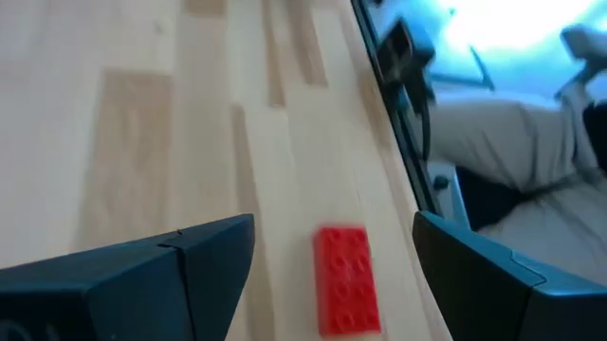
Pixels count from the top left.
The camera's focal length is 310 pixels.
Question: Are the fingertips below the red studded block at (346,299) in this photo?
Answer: no

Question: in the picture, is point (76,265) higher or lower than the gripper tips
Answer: lower

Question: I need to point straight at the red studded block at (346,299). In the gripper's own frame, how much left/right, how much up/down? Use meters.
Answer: right: 0.013 meters and down: 0.075 meters

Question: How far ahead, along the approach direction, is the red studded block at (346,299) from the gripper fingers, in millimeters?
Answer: 46 millimeters

